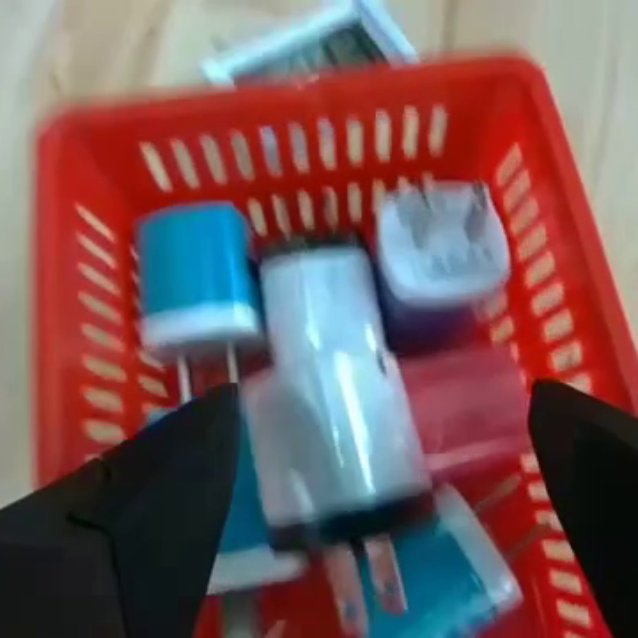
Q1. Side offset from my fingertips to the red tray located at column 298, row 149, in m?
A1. 0.022 metres to the left.

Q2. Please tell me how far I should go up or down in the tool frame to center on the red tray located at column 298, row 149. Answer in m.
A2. 0.043 metres up.

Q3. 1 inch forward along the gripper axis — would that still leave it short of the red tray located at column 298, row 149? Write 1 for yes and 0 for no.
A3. 1

